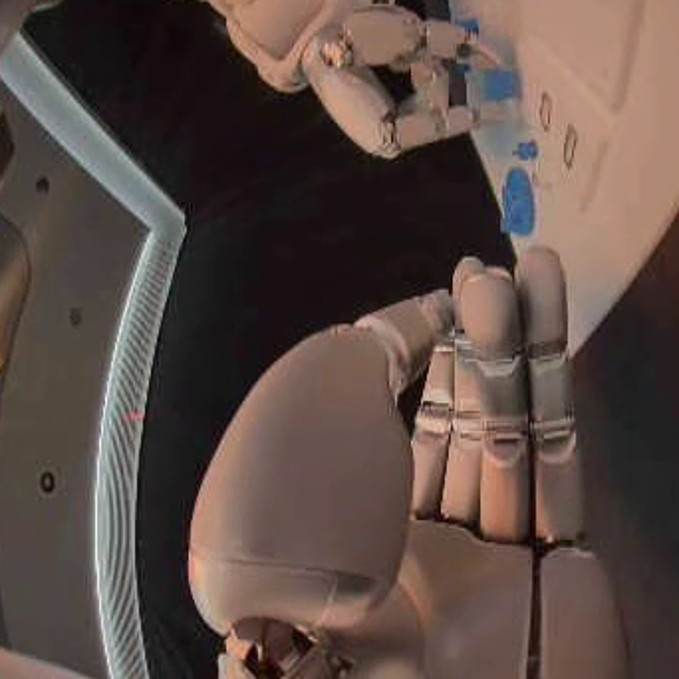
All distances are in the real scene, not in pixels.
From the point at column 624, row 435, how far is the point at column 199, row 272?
~1876 mm

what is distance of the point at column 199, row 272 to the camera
The depth is 1591 mm.

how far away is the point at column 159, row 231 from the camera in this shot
Approximately 1763 mm.

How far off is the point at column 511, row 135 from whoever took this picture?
Approximately 211 mm.

